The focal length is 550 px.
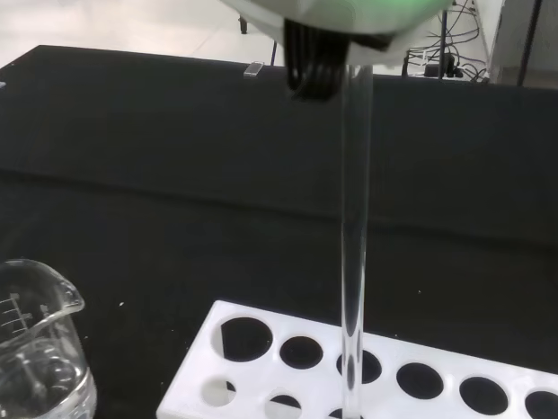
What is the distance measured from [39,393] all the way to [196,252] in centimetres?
17.0

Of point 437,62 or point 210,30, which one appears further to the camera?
point 210,30

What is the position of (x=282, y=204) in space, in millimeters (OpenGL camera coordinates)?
(3, 5, -514)

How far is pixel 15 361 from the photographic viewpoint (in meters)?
0.31

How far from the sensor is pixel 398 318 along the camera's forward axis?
1.318 feet

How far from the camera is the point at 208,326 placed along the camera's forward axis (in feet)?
0.93

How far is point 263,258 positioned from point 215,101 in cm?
30.1

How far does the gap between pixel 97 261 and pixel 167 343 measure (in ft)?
0.36

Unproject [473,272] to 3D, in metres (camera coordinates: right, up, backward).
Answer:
(0.155, -0.051, -0.438)

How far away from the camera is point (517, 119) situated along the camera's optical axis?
640mm

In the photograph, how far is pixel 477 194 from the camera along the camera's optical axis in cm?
52.2

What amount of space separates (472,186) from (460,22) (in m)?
2.97

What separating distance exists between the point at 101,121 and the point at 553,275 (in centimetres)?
49.9

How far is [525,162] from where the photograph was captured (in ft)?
1.86

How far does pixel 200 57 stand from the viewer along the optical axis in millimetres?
2781

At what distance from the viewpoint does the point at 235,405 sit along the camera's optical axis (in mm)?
246

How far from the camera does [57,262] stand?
45.4 cm

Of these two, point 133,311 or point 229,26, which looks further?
point 229,26

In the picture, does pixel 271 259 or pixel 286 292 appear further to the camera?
pixel 271 259

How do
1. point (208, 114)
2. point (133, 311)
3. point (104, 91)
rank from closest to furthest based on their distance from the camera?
point (133, 311) < point (208, 114) < point (104, 91)

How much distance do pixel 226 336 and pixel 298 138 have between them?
1.185 feet

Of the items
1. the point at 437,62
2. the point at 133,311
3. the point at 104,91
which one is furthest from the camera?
the point at 437,62

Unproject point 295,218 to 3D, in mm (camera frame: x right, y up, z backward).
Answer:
(15, -9, -496)
